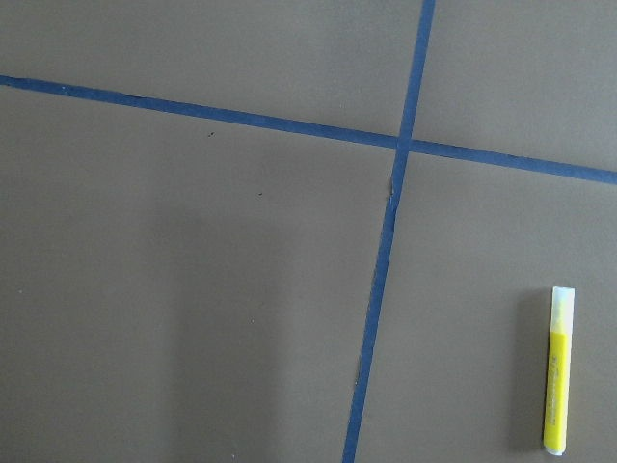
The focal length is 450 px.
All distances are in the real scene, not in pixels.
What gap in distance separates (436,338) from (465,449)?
0.095 m

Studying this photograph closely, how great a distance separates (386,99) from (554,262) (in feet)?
0.628

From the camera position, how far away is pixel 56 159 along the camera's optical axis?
37.9 cm

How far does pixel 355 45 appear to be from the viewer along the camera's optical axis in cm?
36.9

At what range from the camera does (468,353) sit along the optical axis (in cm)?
36.5

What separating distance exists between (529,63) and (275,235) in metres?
0.252

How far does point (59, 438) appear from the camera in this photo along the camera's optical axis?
37.8cm

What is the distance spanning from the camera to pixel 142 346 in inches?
14.78

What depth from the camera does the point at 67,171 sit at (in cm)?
37.8

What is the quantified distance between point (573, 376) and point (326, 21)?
1.164ft

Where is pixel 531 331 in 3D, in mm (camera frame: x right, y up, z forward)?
(181, -83, 363)

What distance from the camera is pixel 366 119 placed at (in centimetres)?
36.9

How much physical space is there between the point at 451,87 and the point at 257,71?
16.1 centimetres

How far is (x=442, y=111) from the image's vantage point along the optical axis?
36.6cm

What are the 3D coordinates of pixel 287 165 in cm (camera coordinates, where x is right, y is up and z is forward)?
(-1.8, 5.4, 37.1)

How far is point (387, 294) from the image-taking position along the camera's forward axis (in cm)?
36.8

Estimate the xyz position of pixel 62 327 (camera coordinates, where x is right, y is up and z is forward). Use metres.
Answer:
(-0.210, -0.083, 0.378)

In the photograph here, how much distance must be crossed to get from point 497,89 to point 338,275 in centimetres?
20.1
